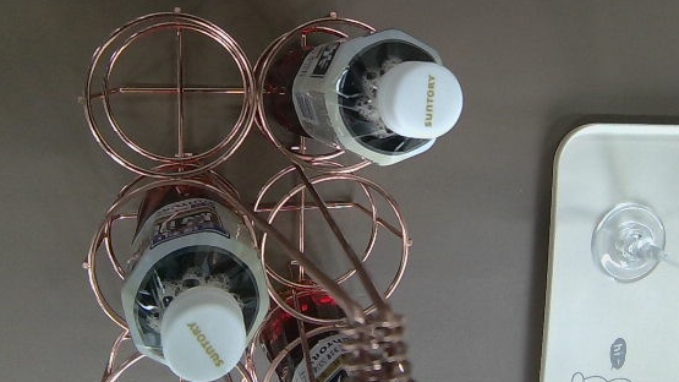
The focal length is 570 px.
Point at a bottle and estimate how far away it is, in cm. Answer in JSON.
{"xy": [195, 298], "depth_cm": 20.8}
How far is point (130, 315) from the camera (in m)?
0.239
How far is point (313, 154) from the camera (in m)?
0.428
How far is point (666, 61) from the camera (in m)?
0.480
